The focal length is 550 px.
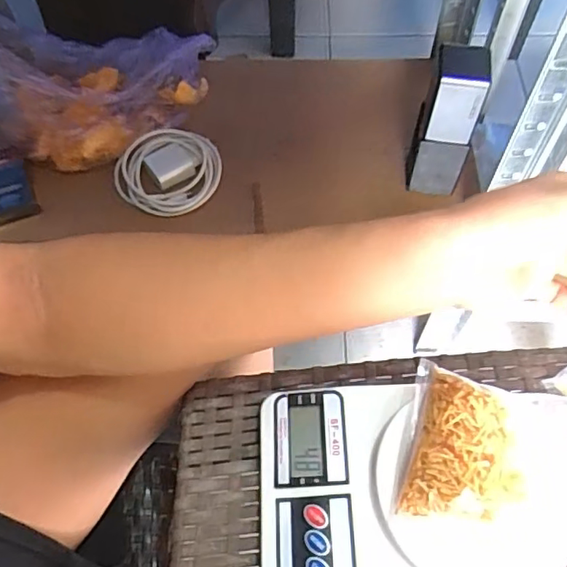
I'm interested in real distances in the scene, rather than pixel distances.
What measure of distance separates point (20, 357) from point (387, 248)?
206mm

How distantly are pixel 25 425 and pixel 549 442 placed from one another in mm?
324

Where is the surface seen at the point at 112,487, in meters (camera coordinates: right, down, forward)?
(-0.126, 0.151, 0.403)

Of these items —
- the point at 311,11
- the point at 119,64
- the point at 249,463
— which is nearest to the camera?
the point at 249,463

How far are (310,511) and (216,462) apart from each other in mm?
72

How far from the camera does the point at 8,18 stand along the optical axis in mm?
683

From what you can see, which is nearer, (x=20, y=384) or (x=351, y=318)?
(x=351, y=318)

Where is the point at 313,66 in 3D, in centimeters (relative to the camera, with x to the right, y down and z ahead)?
(4.0, -28.4, 74.8)

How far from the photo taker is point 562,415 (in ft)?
1.047

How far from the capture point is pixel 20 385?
1.147 feet

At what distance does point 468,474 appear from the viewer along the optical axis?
274mm

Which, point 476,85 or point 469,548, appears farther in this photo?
point 476,85

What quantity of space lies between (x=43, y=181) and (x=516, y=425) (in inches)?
22.79

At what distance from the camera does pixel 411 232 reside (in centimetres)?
27.2

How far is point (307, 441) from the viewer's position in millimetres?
337

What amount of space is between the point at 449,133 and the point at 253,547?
1.401ft

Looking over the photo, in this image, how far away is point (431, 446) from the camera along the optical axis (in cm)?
29.1

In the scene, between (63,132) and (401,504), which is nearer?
(401,504)

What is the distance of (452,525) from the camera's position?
0.290 meters

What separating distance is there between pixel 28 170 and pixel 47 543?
16.97 inches

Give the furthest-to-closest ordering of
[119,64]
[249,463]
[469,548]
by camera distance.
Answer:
[119,64]
[249,463]
[469,548]

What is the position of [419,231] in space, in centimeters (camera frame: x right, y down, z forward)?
(6.7, -2.5, 27.1)

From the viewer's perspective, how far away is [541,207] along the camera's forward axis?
10.34 inches
